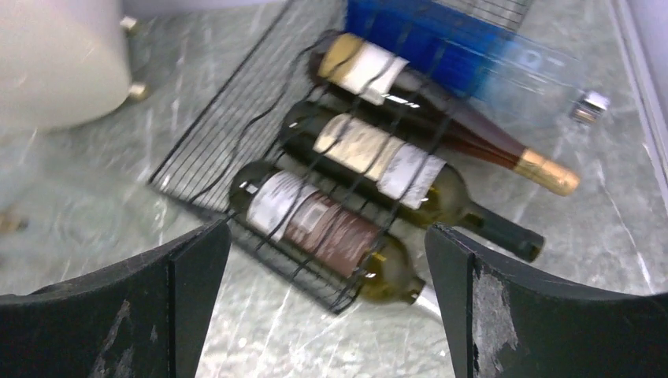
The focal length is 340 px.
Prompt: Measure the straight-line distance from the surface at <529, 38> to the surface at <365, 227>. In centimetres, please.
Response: 34.9 centimetres

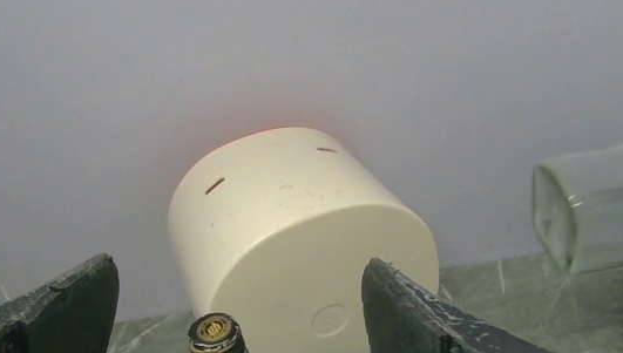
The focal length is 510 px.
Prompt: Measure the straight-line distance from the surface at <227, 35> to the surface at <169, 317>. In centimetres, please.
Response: 37.8 centimetres

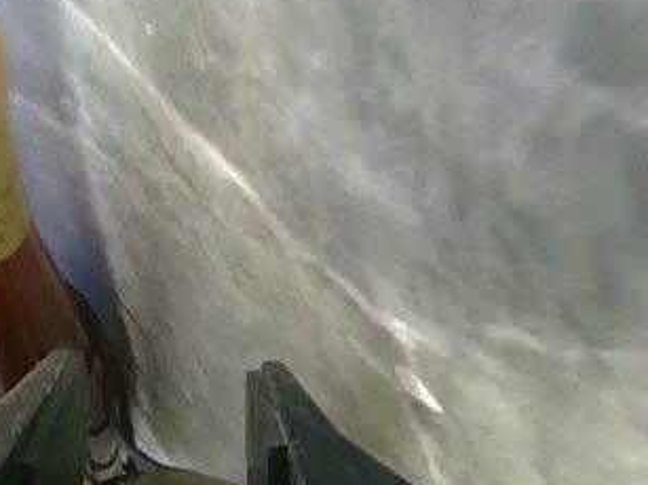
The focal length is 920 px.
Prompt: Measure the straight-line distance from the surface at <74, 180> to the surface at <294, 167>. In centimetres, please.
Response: 11.2 centimetres

